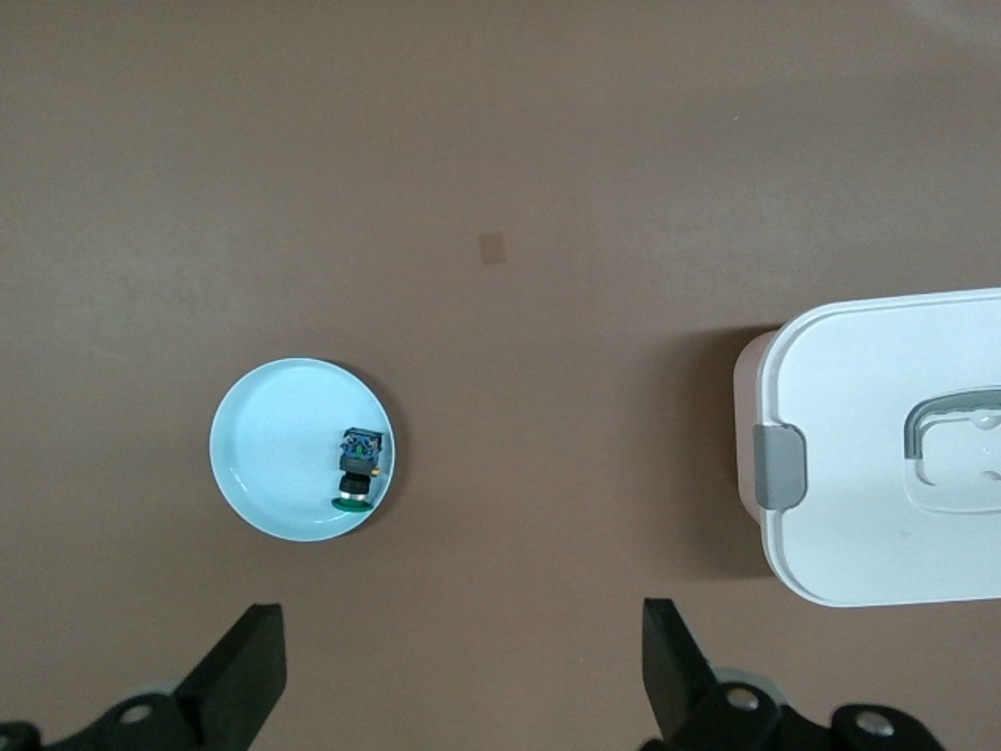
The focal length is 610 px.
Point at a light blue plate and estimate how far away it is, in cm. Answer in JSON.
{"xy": [279, 423], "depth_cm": 61.2}
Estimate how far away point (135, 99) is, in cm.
58.4
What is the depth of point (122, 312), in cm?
60.5
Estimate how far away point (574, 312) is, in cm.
59.8
